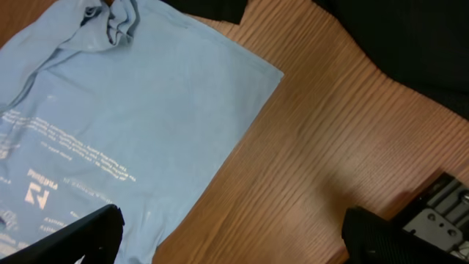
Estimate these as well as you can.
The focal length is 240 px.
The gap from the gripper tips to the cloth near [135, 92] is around 30.4cm.
